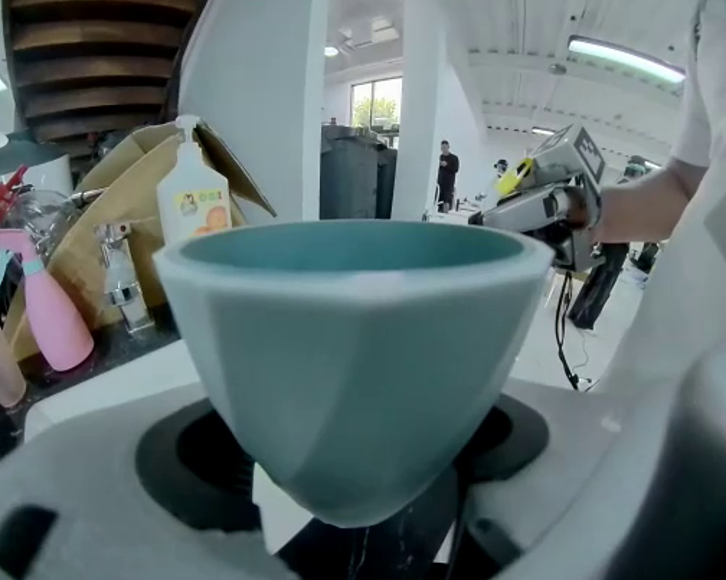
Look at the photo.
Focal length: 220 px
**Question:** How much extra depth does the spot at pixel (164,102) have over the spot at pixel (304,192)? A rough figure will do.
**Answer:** About 19 centimetres

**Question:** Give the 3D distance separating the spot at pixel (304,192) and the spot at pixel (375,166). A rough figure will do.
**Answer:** About 67 centimetres

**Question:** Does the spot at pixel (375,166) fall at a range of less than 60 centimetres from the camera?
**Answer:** No

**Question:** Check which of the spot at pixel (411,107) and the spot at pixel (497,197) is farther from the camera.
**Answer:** The spot at pixel (411,107)

